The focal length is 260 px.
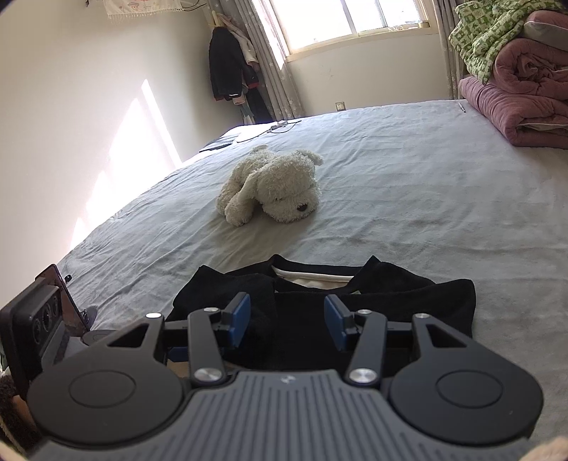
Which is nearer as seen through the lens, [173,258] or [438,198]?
[438,198]

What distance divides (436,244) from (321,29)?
242.3 centimetres

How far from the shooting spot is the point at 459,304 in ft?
0.711

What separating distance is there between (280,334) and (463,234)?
0.930 ft

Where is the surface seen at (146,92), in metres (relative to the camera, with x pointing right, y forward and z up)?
(-1.082, 1.627, 1.109)

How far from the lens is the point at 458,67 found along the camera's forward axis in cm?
133.0

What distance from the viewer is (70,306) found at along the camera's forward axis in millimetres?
383

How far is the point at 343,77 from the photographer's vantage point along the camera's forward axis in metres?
1.974

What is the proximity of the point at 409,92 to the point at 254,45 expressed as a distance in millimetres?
1434

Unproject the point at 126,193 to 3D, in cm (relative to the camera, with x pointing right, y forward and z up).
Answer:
(-113.0, 161.3, 29.9)

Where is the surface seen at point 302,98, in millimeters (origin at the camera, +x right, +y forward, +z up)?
(157, 2259, 1293)

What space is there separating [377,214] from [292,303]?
22.0 cm

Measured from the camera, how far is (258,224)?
51.6 centimetres

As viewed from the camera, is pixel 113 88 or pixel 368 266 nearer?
pixel 368 266

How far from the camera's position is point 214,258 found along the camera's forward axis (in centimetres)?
46.8

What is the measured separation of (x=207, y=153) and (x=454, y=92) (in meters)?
1.834

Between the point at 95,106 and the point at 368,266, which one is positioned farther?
the point at 95,106

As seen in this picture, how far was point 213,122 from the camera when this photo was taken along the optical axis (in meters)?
2.241

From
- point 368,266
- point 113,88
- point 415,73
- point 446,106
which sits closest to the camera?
point 368,266

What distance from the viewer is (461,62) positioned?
1.295m

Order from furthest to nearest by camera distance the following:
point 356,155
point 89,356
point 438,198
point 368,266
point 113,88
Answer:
point 113,88 → point 356,155 → point 438,198 → point 368,266 → point 89,356

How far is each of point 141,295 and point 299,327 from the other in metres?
0.332

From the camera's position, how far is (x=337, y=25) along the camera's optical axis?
5.803 ft
